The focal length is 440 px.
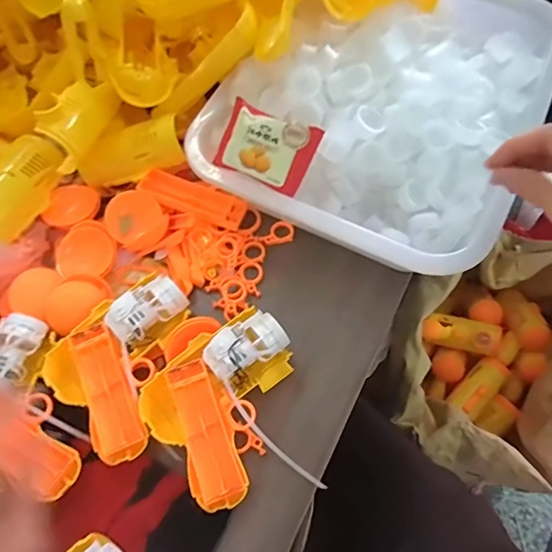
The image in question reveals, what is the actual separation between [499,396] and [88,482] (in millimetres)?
700

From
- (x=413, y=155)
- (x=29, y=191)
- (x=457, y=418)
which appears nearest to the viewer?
(x=413, y=155)

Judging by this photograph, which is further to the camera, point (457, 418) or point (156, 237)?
point (457, 418)

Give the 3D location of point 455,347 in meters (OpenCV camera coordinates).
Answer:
(0.345, 0.137, 0.827)

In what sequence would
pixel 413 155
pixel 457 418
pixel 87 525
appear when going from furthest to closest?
pixel 457 418 → pixel 413 155 → pixel 87 525

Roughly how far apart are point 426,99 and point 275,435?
33.7 cm

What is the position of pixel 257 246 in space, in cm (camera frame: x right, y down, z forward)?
(-1.9, -3.1, 45.8)

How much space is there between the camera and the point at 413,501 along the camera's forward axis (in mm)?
501

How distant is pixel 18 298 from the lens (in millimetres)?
414

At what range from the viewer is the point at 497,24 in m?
0.48

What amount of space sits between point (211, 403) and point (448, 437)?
43.1cm

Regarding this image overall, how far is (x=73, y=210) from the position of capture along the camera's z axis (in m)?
0.48

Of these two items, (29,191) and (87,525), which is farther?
(29,191)

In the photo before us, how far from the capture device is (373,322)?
1.370ft

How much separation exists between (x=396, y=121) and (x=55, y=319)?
0.37 m

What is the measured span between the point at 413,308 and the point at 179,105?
1.579 ft

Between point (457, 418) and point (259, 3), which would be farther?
point (457, 418)

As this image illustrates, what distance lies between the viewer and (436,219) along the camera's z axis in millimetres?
384

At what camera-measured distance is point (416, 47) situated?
1.440 feet

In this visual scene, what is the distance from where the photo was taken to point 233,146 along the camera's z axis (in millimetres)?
390

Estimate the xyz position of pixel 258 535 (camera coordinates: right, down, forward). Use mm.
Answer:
(-14, 208, 354)

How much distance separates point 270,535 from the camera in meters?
0.35

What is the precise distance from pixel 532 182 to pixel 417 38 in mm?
230
